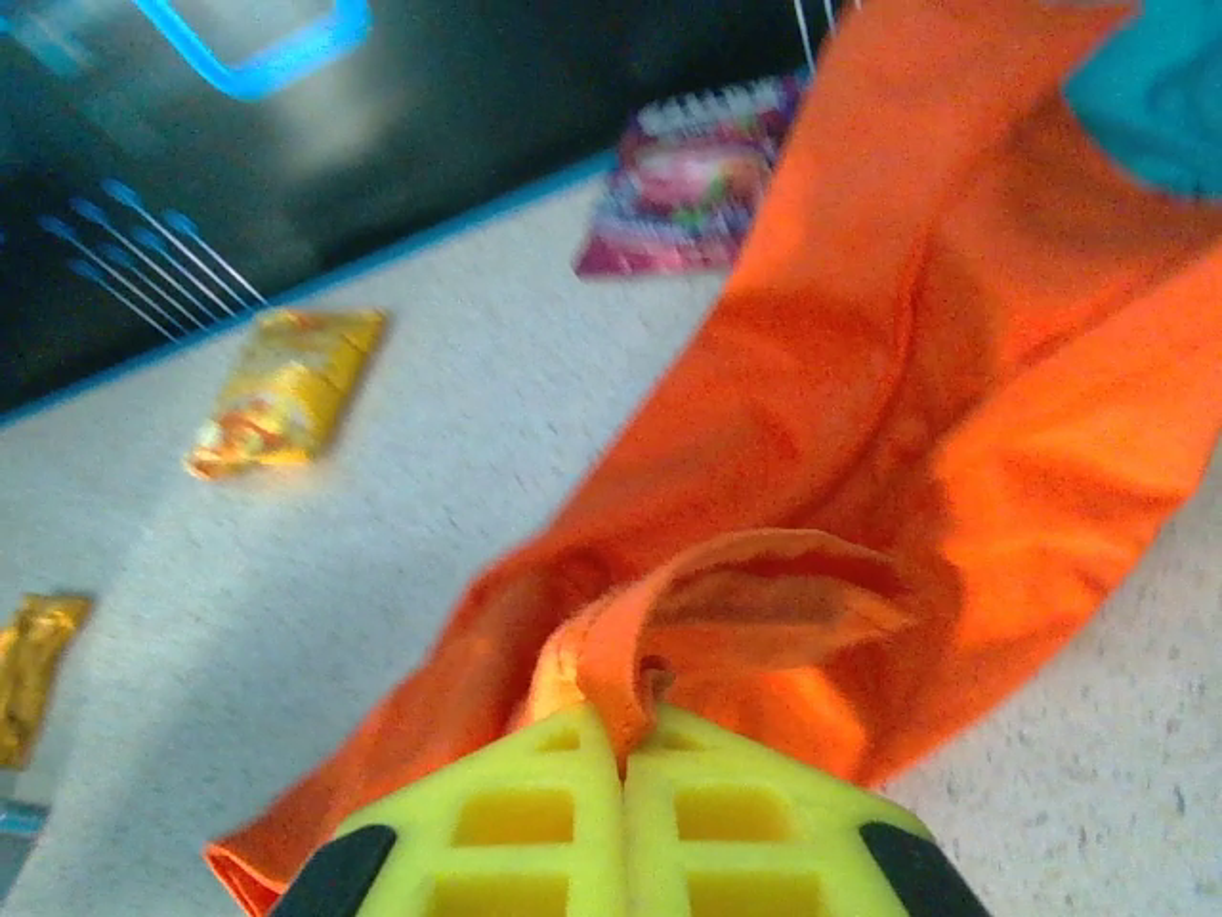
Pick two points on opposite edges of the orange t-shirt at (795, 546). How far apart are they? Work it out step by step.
Physical size: about 20.0 cm
Edges: (633, 422), (997, 702)
Apparent size = sqrt((997 - 633)^2 + (702 - 422)^2) = 459 px
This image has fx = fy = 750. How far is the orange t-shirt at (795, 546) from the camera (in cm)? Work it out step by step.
Distance = focal length * physical size / apparent size = 750 * 20.0 / 459 = 32.7 cm
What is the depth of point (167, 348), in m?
0.707
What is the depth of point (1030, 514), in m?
0.268
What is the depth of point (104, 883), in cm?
40.3
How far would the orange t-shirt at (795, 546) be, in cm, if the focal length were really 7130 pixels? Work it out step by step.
Distance = focal length * physical size / apparent size = 7130 * 20.0 / 459 = 310.7 cm
